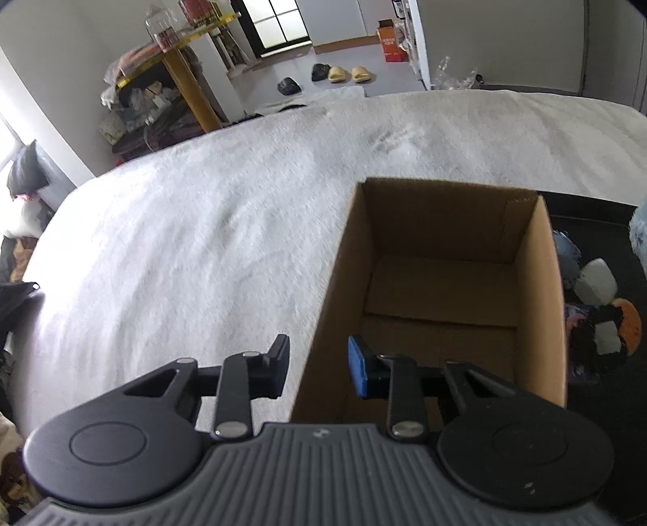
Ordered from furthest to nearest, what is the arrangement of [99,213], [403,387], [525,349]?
[99,213], [525,349], [403,387]

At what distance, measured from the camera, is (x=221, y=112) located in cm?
135.3

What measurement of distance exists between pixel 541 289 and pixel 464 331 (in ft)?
0.240

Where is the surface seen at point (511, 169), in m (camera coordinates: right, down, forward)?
(0.242, -0.128, 0.307)

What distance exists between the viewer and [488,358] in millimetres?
196

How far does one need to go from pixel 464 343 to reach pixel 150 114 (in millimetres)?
1340

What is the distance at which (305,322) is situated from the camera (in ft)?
0.891

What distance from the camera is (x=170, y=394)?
0.231 feet

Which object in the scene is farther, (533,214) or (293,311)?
(293,311)

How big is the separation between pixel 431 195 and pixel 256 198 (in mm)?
275

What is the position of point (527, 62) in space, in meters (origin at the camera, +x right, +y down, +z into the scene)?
(0.949, -0.953, 0.865)

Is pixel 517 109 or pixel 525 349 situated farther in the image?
pixel 517 109

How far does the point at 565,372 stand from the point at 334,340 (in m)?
0.135

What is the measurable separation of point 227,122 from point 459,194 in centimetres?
151.2

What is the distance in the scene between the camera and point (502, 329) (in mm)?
203

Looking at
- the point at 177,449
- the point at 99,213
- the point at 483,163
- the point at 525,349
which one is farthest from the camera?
the point at 99,213

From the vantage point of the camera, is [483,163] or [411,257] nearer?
[411,257]

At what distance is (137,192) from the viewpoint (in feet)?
1.842

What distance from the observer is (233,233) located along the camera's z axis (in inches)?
15.14

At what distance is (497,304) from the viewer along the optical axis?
0.695ft

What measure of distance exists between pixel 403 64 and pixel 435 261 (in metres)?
1.794

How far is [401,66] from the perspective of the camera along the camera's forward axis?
1455 millimetres

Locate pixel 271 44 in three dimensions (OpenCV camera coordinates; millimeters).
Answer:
(-462, -2165, 2252)
